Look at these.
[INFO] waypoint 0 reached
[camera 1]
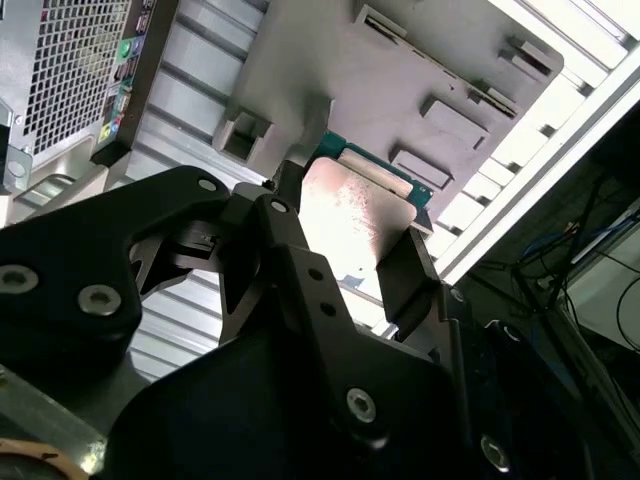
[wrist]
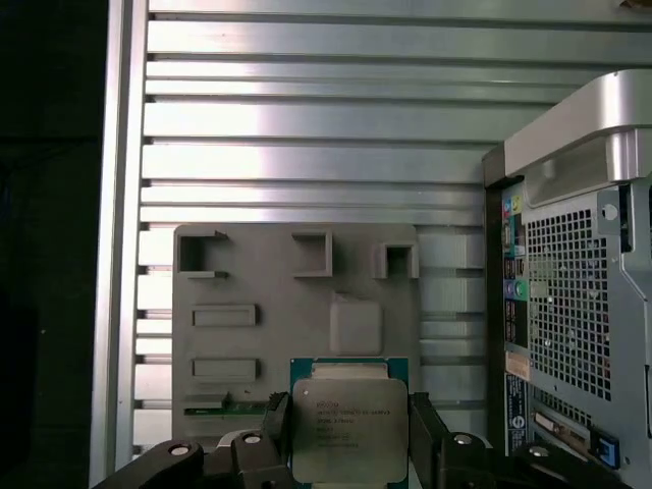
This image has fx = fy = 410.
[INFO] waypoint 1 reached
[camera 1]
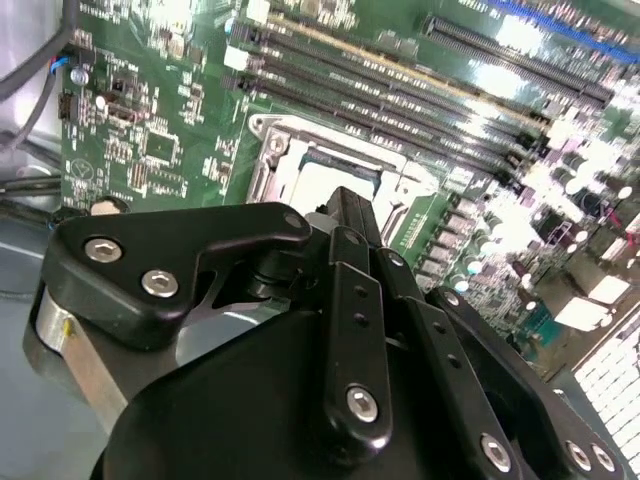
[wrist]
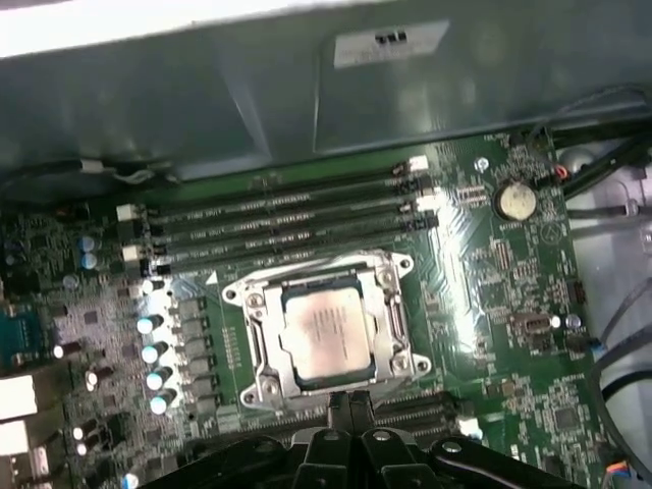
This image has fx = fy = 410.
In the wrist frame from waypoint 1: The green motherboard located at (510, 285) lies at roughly 22.4 cm from the camera.
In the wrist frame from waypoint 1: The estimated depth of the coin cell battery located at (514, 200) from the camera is 21.9 cm.
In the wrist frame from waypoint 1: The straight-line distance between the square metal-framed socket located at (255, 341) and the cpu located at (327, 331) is 3.9 cm.
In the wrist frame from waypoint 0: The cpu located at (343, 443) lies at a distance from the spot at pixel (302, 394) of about 2.3 cm.
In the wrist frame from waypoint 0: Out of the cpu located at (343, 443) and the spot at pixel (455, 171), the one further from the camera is the spot at pixel (455, 171).
